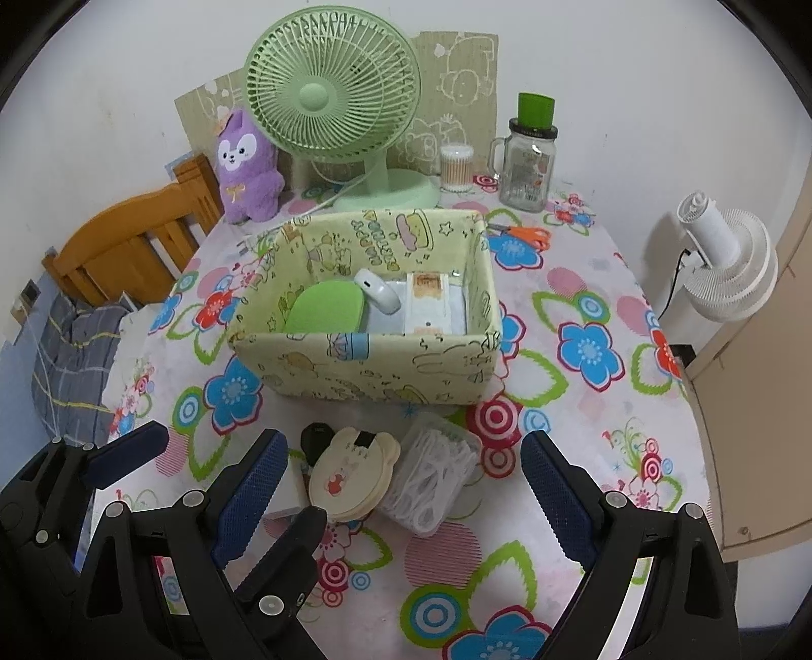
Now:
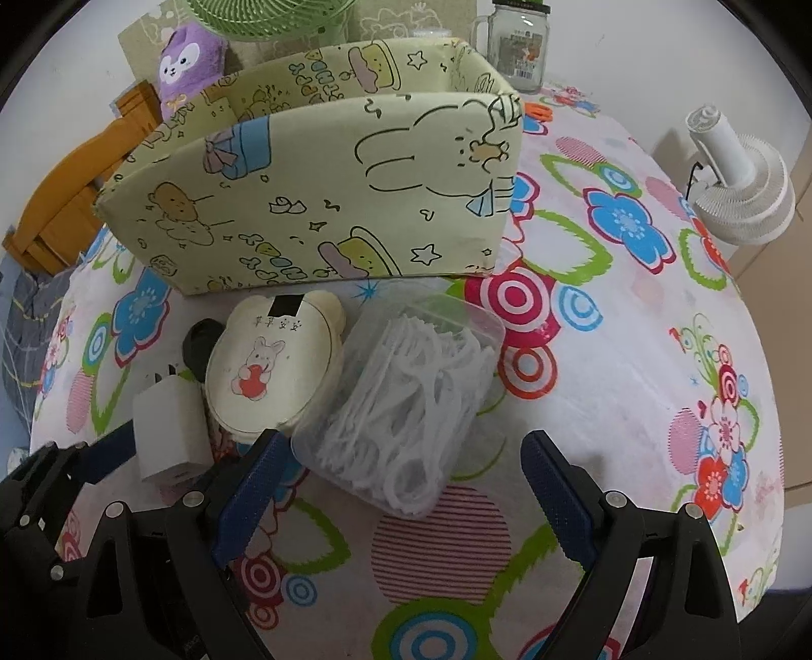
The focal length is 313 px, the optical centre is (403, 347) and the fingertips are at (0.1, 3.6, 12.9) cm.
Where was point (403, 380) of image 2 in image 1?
[427, 467]
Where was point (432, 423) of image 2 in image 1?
[439, 490]
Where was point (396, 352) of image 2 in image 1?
[425, 452]
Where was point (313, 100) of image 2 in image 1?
[369, 255]
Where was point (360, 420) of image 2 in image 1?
[404, 485]
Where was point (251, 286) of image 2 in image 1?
[333, 399]
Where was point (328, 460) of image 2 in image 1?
[385, 504]
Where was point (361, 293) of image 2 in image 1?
[404, 411]
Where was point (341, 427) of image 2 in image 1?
[393, 488]
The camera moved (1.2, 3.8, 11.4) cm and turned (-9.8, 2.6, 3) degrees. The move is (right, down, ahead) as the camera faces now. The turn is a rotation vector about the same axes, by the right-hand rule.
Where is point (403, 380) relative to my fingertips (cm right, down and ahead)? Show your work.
In image 1: (427, 467)
Lens distortion: too large to triangulate
Depth ≈ 12.4 cm
Right of the camera = (x - centre x) · depth / focal length = (403 - 403) · 12.4 / 313 = 0.0 cm
Down from the camera = (y - centre y) · depth / focal length = (380 - 347) · 12.4 / 313 = 1.3 cm
Offset = (right, down, depth) - fingertips = (0.0, 1.3, 12.4) - (0.1, 3.6, 12.9) = (-0.1, -2.3, -0.5) cm
If I closed now, would that point be between the fingertips? no
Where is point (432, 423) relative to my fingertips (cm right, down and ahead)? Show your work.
In image 1: (439, 490)
Lens distortion: small
With the camera's turn undone = (439, 490) rotated by (9.8, -2.6, -3) degrees = (429, 427)
Shift in y = 427 - 423 = 4 px, too small to triangulate
Depth ≈ 11.4 cm
Right of the camera = (x - centre x) · depth / focal length = (432 - 403) · 11.4 / 313 = 1.1 cm
Down from the camera = (y - centre y) · depth / focal length = (423 - 347) · 11.4 / 313 = 2.8 cm
Offset = (right, down, depth) - fingertips = (1.1, 2.8, 11.4) - (0.1, 3.6, 12.9) = (1.0, -0.8, -1.5) cm
If I closed now, would that point be between the fingertips? maybe
